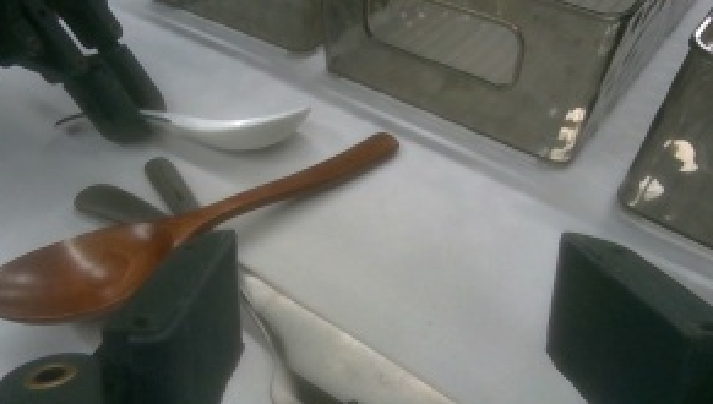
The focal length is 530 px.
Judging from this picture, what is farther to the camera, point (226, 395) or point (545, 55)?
point (545, 55)

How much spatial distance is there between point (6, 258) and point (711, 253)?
29.6 centimetres

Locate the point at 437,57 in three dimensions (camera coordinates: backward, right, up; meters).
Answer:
(-0.262, 0.039, 0.070)

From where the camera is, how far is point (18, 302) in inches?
6.59

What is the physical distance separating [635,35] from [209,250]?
219 mm

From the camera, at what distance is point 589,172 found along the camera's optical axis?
255 millimetres

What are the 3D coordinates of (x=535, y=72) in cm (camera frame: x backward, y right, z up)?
(-23.4, 7.7, 5.6)

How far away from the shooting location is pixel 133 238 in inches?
7.59

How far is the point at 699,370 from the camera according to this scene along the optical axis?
0.218 ft

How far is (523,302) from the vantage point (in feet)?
0.671

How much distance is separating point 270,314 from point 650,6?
20.3 centimetres

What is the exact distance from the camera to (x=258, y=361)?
18.8 centimetres

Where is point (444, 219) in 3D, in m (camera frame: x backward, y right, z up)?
(-0.236, 0.039, -0.008)

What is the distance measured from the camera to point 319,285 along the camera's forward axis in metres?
0.211

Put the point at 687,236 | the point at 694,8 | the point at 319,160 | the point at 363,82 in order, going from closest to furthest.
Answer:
the point at 687,236 < the point at 319,160 < the point at 363,82 < the point at 694,8

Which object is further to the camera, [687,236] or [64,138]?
[64,138]

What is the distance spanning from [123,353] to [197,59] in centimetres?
29.4

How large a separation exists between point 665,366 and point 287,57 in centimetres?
29.6

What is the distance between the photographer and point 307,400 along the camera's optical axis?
0.172 meters

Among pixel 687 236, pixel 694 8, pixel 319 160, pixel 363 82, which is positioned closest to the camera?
pixel 687 236

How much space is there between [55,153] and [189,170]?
2.93 inches

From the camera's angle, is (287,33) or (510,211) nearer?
(510,211)

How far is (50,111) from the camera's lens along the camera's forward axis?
0.967 feet
